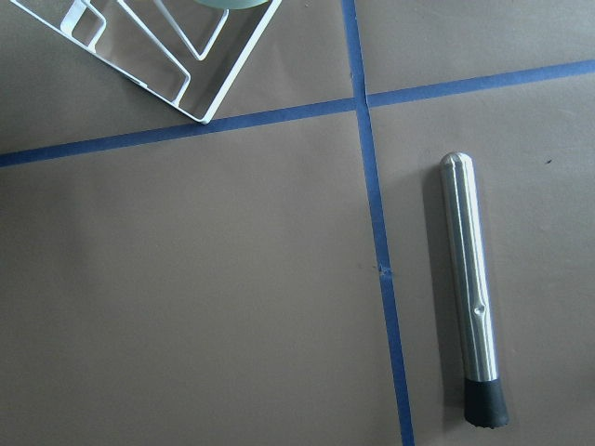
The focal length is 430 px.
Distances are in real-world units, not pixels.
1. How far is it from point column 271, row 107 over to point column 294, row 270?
Around 130 mm.
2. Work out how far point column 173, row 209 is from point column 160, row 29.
Around 140 mm.
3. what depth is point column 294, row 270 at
Around 346 mm.
